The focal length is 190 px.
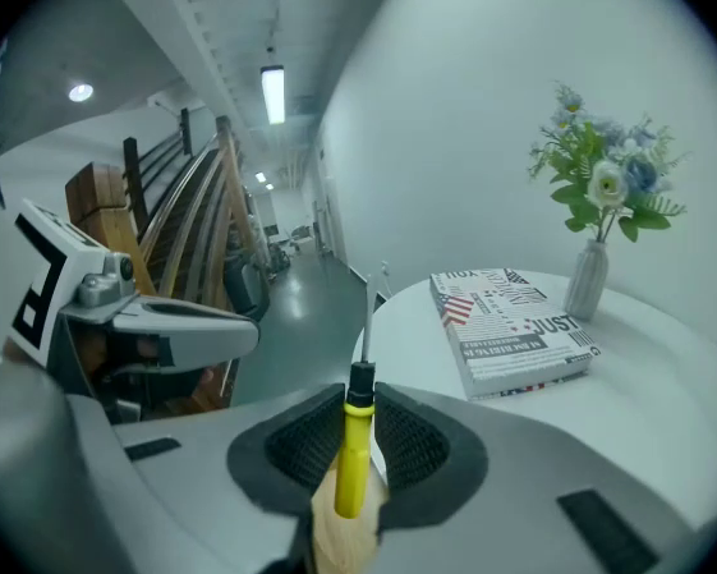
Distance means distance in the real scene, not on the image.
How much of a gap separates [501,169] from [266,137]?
3.602 m

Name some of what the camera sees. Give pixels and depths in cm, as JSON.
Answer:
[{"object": "screwdriver", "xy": [354, 459], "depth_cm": 9.6}]

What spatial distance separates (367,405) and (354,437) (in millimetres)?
23

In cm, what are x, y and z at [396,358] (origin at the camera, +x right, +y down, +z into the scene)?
(5.0, 9.3, 23.8)

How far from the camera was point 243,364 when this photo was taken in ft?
4.291

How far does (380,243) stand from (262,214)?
315.2 centimetres

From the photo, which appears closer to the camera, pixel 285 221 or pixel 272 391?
pixel 272 391

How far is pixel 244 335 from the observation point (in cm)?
13.0

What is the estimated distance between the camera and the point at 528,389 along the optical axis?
0.151 metres

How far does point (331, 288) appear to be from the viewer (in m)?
2.392

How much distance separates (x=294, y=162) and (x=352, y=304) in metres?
3.251

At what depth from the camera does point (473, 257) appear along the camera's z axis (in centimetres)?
67.7

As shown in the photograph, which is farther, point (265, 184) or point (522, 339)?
point (265, 184)

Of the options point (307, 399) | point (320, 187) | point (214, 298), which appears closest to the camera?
point (307, 399)

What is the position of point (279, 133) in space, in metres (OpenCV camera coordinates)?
(-1.293, -2.515, 2.562)

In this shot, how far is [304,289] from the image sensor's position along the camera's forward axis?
246.9cm

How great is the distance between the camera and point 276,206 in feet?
11.820

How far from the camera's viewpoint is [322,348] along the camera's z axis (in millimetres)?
1411
